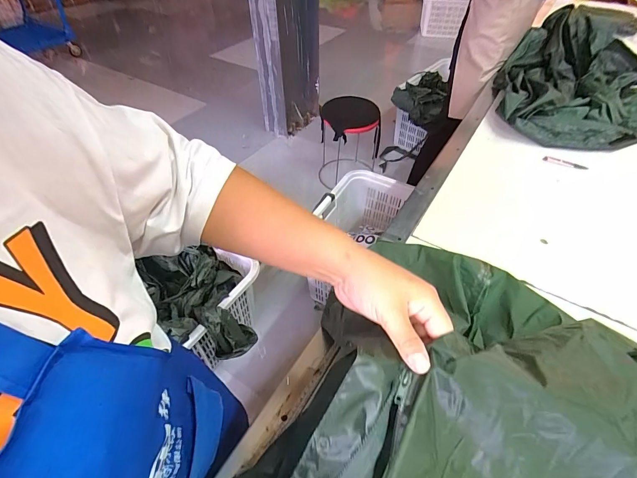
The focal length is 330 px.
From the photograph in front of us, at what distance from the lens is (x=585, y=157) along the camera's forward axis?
3.056 feet

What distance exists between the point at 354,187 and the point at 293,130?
1094mm

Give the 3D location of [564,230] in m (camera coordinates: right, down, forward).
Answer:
(0.681, -0.024, 0.921)

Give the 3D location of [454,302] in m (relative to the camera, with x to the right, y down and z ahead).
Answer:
(0.223, 0.104, 0.545)

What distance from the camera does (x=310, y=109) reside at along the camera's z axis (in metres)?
2.591

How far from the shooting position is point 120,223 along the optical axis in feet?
0.862

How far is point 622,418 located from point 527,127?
91.0 centimetres

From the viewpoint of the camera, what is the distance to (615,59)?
4.204ft

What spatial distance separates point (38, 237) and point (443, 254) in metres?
0.571

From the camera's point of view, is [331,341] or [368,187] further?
[368,187]

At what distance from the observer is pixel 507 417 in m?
0.272

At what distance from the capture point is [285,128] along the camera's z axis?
2410 mm

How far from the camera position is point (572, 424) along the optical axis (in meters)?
0.278

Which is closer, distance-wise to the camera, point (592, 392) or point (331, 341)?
point (592, 392)

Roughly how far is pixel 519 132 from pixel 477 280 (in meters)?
0.657

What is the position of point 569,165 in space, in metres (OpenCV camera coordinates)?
(0.691, -0.200, 0.915)

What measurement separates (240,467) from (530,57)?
178.4 cm

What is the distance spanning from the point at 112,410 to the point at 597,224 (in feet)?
3.652

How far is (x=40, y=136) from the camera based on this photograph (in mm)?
196

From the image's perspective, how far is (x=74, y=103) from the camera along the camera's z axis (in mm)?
221

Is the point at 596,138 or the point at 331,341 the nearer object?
the point at 331,341

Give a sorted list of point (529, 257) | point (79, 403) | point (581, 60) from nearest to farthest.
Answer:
1. point (79, 403)
2. point (529, 257)
3. point (581, 60)

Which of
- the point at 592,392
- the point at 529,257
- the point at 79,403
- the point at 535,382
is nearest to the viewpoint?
the point at 79,403
